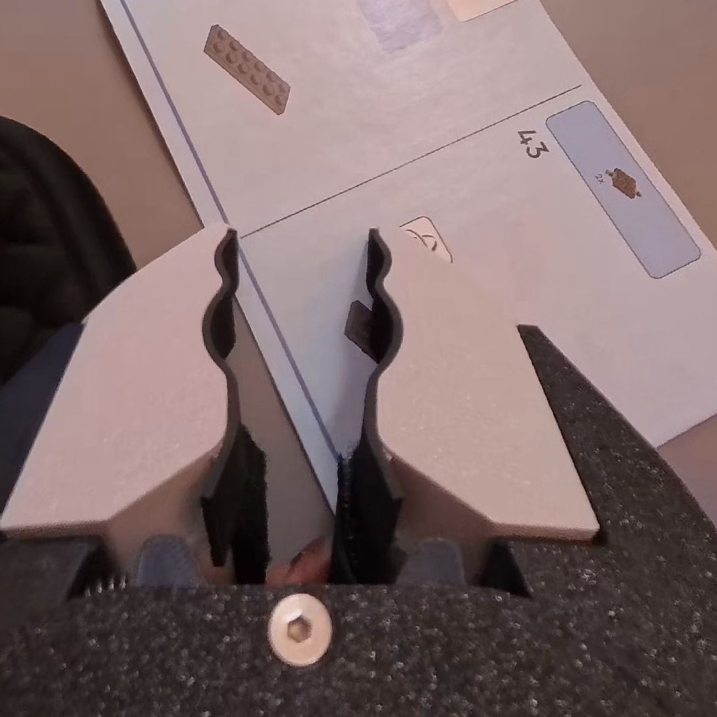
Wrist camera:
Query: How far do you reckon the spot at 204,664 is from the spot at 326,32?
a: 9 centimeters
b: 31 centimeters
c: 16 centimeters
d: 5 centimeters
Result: c
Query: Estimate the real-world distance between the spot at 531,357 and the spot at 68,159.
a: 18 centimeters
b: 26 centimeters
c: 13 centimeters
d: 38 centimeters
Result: c
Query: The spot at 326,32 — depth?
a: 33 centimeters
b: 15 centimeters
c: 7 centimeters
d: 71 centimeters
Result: b
